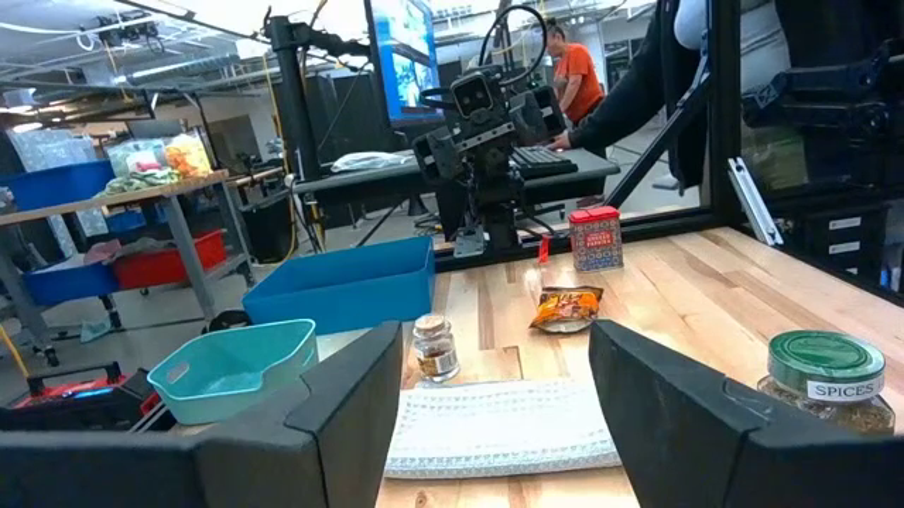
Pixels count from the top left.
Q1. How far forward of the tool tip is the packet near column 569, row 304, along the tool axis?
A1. Around 39.0 centimeters to go.

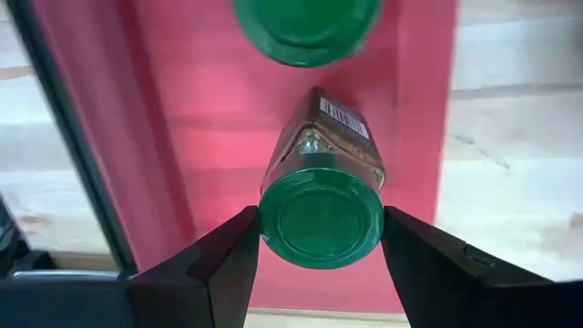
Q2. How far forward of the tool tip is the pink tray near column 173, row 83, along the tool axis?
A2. Around 12.0 centimeters to go.

